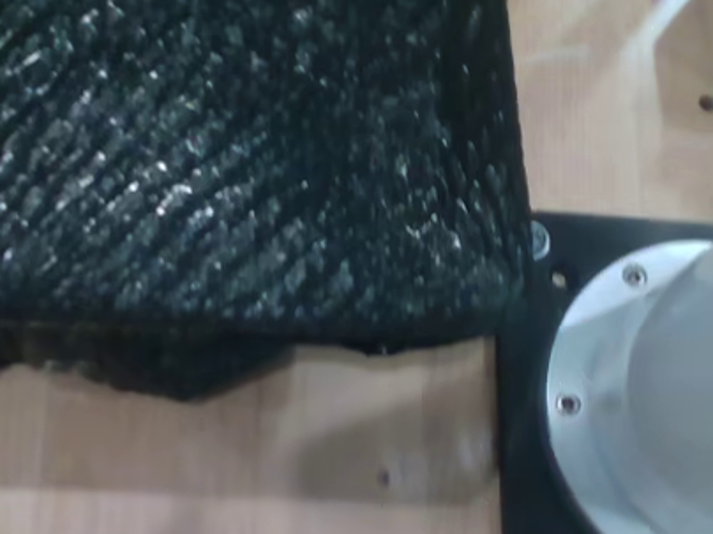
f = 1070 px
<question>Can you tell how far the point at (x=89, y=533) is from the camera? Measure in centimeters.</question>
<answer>33.3cm</answer>
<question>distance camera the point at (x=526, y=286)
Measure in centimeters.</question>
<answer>28.9cm</answer>
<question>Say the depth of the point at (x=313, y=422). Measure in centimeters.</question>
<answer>35.8cm</answer>
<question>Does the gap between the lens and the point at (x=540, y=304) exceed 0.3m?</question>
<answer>yes</answer>
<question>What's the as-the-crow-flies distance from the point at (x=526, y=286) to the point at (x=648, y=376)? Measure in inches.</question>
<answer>2.6in</answer>
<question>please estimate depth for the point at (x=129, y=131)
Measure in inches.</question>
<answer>10.9in</answer>
